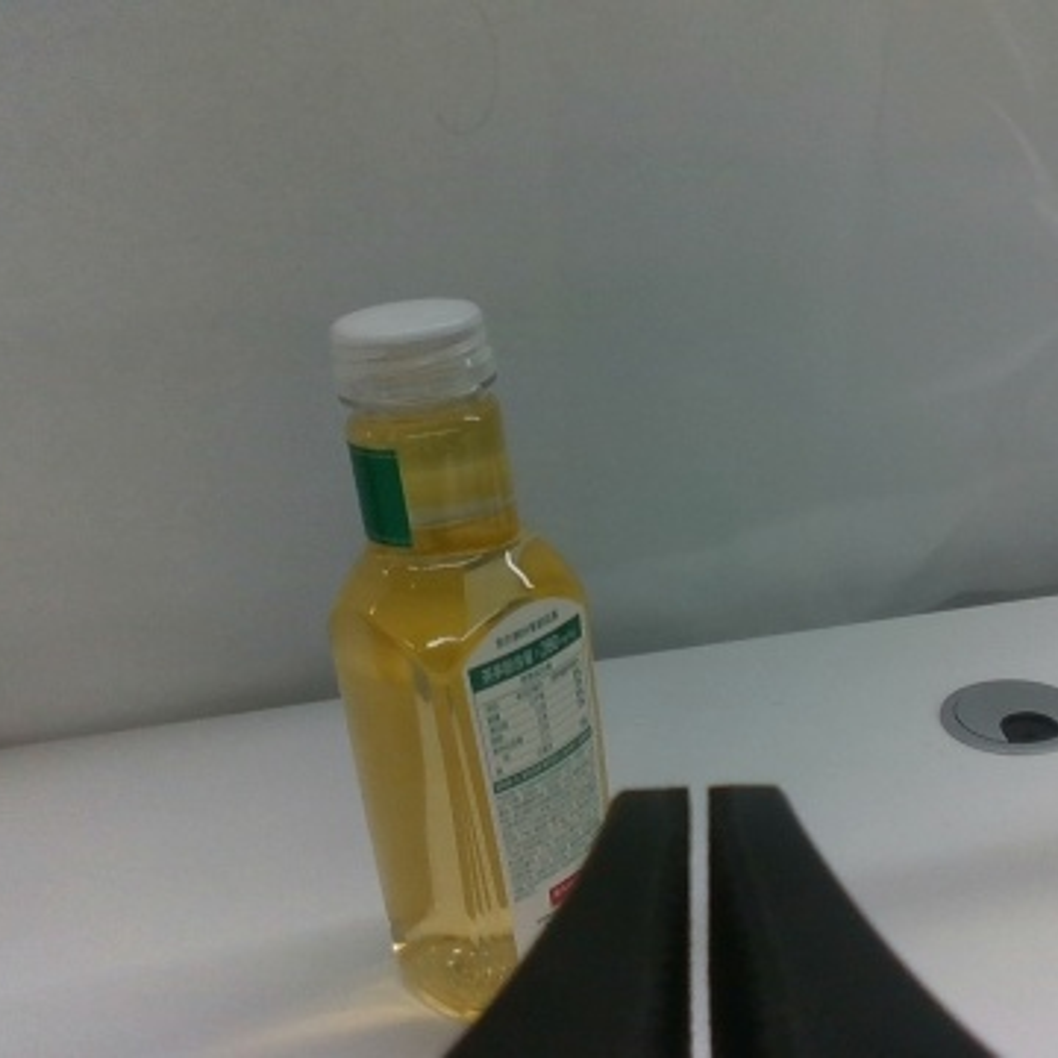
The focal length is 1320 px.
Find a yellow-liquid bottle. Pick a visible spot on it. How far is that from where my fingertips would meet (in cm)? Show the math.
Where the fingertips would meet: at (720, 894), depth ≈ 11.9 cm
Yellow-liquid bottle: at (462, 692), depth ≈ 33.8 cm
Ahead = object depth − fingertip depth = 33.8 − 11.9 = 21.9 cm
Right of the fingertips ≈ -5.2 cm
Down from the fingertips ≈ 0.8 cm
Distance = √(ahead² + right² + down²) = √(21.9² + (-5.2)² + 0.8²) = 22.5 cm
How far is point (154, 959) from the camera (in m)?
0.43
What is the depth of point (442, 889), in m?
0.37
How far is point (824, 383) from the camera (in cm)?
60.2
